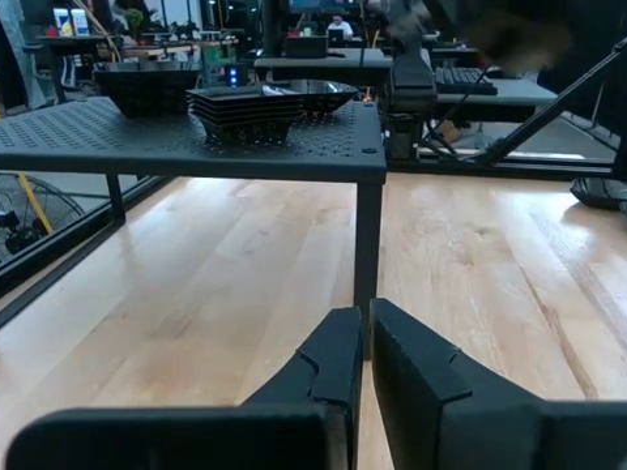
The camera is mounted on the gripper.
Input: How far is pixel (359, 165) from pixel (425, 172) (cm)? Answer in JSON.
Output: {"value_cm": 52.8}
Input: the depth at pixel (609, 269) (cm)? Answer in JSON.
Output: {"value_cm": 44.4}
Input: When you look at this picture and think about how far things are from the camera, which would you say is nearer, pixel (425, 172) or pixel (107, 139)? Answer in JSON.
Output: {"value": "pixel (107, 139)"}
